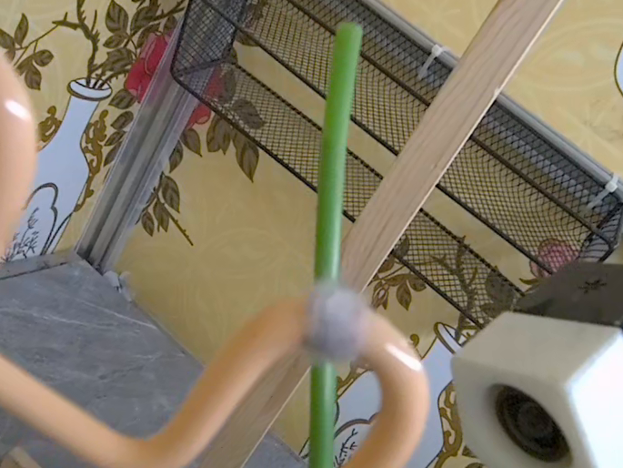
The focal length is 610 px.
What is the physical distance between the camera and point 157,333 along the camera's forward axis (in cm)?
70.5

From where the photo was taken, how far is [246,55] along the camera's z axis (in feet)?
2.33

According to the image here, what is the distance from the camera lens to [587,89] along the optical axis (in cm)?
60.4

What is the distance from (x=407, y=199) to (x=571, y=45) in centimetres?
38.2

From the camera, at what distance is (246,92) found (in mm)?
716

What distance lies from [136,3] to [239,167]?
19.7cm

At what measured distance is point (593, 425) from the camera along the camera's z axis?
0.344 feet

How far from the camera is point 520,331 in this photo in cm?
12.3

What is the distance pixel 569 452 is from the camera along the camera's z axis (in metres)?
0.11

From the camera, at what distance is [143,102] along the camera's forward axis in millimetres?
722

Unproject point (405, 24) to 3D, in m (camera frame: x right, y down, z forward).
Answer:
(0.090, -0.187, 0.620)

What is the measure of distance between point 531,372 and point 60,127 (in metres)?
0.61

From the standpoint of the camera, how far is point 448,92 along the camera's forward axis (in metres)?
0.30

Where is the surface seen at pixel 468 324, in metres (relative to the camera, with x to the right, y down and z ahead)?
(0.169, 0.094, 0.658)

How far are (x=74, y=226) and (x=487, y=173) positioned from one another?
48.4 cm

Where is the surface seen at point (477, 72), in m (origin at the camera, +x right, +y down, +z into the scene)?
(0.076, -0.068, 0.293)
